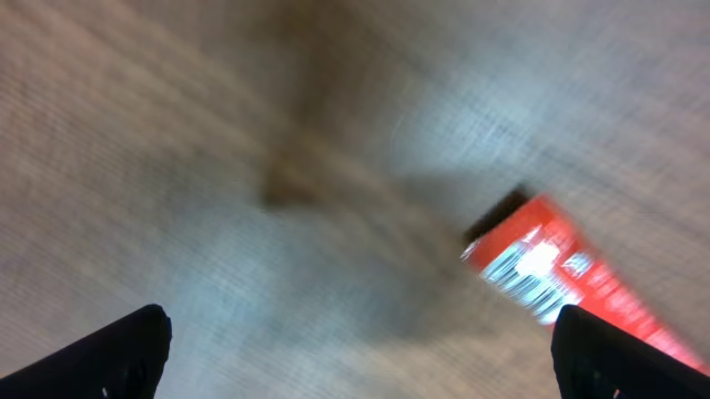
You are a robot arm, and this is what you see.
Measured at the fingertips, my distance to the red packet is 7 centimeters.
To be level with the white barcode, the gripper must still advance 3 centimeters.
To line the gripper up with the white barcode, it needs to move 7 centimeters right.
